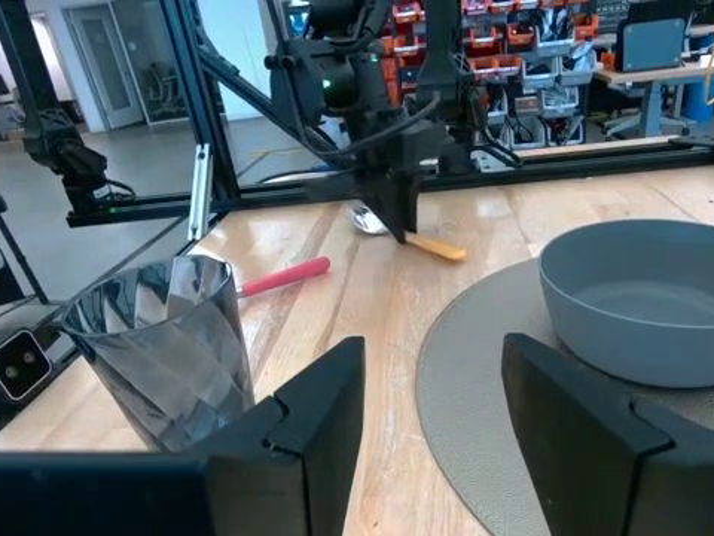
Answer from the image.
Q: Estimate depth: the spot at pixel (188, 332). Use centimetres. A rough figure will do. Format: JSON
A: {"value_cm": 26}
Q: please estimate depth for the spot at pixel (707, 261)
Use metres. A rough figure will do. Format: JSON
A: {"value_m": 0.35}
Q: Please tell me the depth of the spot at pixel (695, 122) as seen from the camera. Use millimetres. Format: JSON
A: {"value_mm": 3146}
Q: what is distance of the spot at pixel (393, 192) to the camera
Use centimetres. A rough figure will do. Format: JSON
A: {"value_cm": 52}
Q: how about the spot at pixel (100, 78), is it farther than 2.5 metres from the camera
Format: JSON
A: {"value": true}
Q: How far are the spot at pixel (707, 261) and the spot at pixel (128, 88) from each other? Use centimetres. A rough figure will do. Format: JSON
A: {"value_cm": 581}
